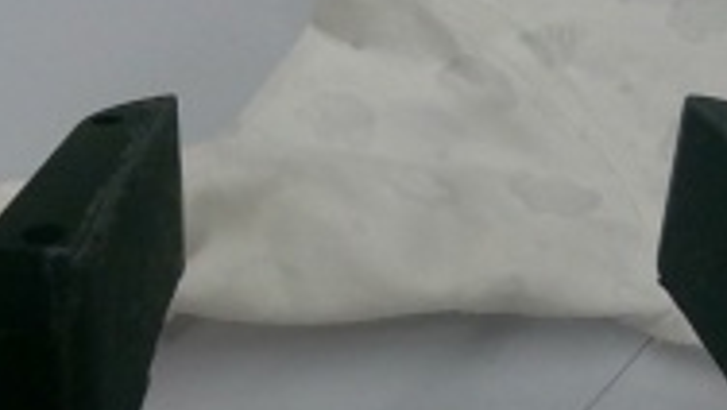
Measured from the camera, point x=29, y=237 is 78 mm away.
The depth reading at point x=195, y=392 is 181 mm.
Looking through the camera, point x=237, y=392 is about 181 mm away.
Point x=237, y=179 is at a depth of 205 mm.
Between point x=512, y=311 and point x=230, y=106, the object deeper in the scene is point x=230, y=106.
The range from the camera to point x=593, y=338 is 183 mm.
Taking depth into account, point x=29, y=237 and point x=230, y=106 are 141 mm apart.
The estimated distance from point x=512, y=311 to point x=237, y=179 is 73 mm.
